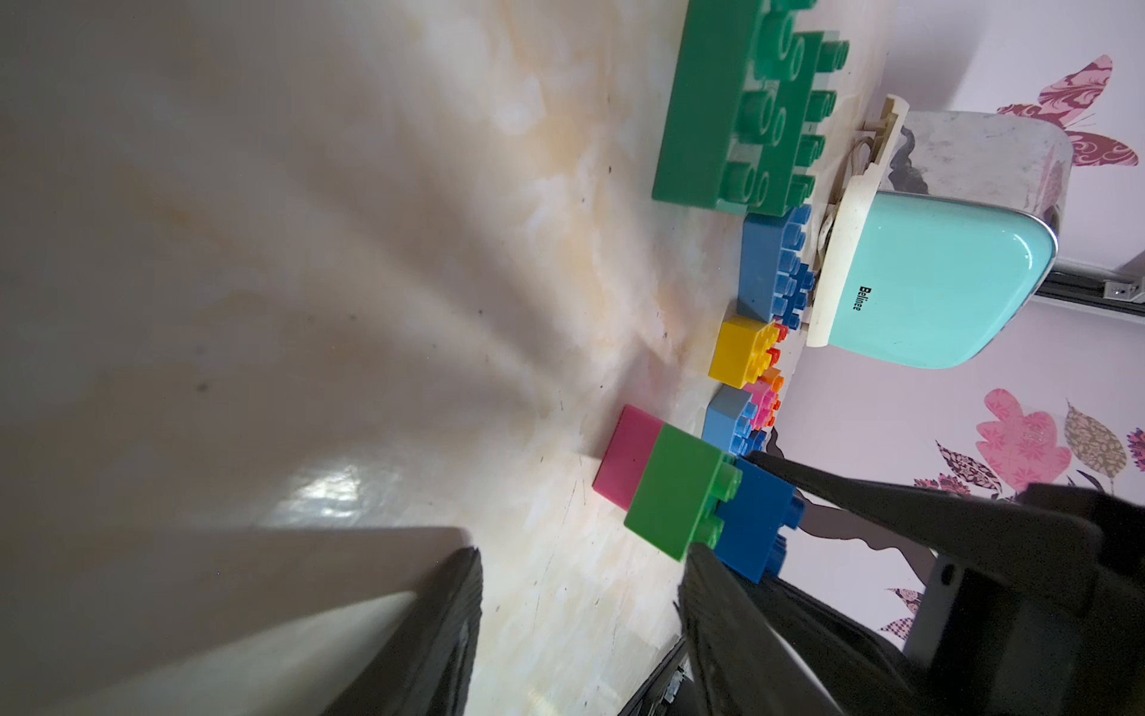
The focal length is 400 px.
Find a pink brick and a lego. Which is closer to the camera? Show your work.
Pink brick: pixel (638, 428), depth ~ 13.6 cm
Lego: pixel (689, 481), depth ~ 11.5 cm
Compare the depths: 11.5 < 13.6
Closer to the camera: lego
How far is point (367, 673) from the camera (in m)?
0.060
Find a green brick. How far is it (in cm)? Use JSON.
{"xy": [749, 65], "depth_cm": 9.6}
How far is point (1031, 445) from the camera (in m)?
0.622
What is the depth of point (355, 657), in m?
0.074
